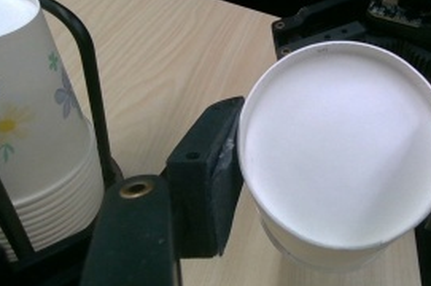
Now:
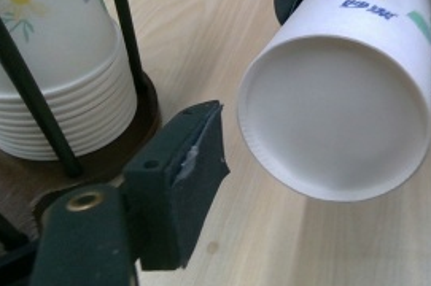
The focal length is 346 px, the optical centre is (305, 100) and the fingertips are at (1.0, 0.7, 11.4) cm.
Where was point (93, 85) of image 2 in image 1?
[63, 189]
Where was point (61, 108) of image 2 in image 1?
[29, 215]
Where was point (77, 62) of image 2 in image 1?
[50, 172]
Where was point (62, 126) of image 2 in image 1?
[28, 230]
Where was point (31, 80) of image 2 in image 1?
[3, 194]
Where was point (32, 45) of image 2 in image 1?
[10, 164]
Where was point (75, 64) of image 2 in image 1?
[49, 174]
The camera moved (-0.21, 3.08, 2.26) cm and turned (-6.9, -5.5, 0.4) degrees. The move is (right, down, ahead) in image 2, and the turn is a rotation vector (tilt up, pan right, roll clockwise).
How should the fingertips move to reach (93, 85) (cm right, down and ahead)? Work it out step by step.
Same point in image 1: (63, 189)
Lens distortion: small
With the camera's turn undone = (63, 189) rotated by (6.9, 5.5, -0.4) degrees = (115, 143)
Disparity in y = 143 - 85 = 58 px
Pixels from centre = 143 - 100 = 43 px
Depth = (focal length * move down - pixels from centre * move ahead) / disparity = (346 * 3.08 - 43 * 2.26) / 58 = (1065.68 - 97.18) / 58 = 968.5 / 58 = 16.7 cm
Right of the camera = (x - centre x) * depth / focal length = (93 - 305) * 16.7 / 346 = -10.2 cm
Down from the camera = (y - centre y) * depth / focal length = (85 - 100) * 16.7 / 346 = -0.7 cm
Offset = (right, down, depth) - fingertips = (-10.2, -0.7, 16.7) - (1.0, 0.7, 11.4) = (-11.2, -1.4, 5.3) cm
Would the fingertips close on that exact spot? no
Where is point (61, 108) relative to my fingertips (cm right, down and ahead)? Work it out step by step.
Same point in image 1: (29, 215)
Lens distortion: small
With the camera's turn undone = (29, 215) rotated by (6.9, 5.5, -0.4) degrees = (87, 166)
Disparity in y = 166 - 108 = 58 px
Pixels from centre = 166 - 100 = 66 px
Depth = (focal length * move down - pixels from centre * move ahead) / disparity = (346 * 3.08 - 66 * 2.26) / 58 = (1065.68 - 149.16) / 58 = 916.52 / 58 = 15.8 cm
Right of the camera ≈ -11.3 cm
Down from the camera ≈ 0.4 cm
Offset = (right, down, depth) - fingertips = (-11.3, 0.4, 15.8) - (1.0, 0.7, 11.4) = (-12.3, -0.3, 4.4) cm
Would the fingertips close on that exact spot? no
